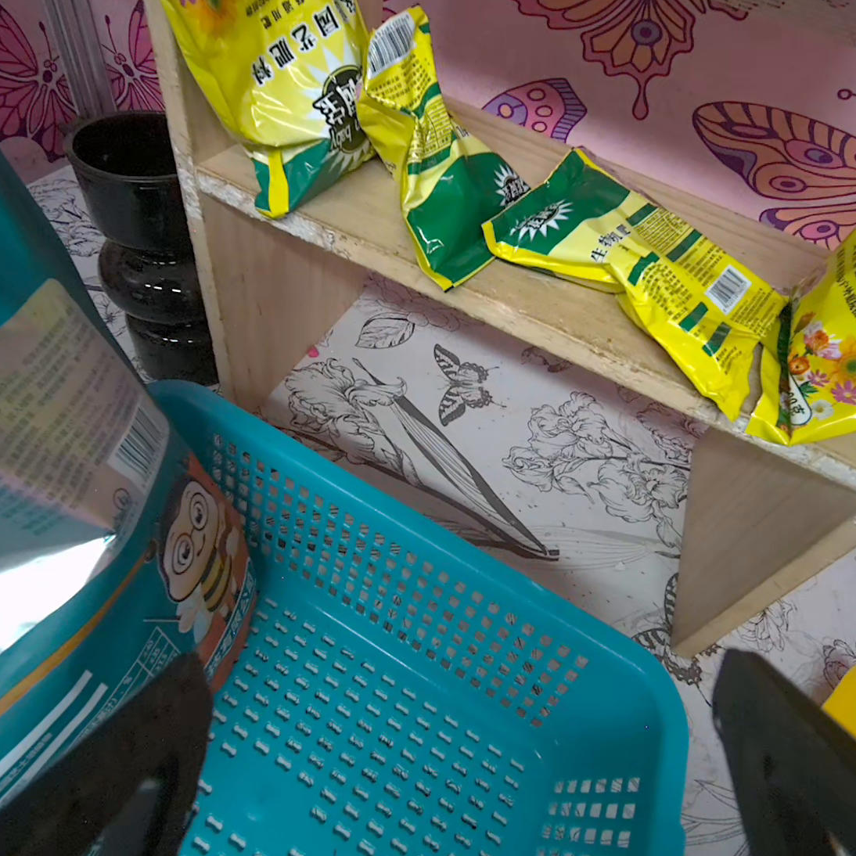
Q: Should the gripper move right or left so that it ends up closer to the teal basket at pixel <447, 721>?
A: Left.
Q: If the gripper moves 9 centimeters straight forward, do its fingertips undershoot the position level with the teal basket at pixel <447, 721>? Write 1 for yes and 0 for no.
A: 1
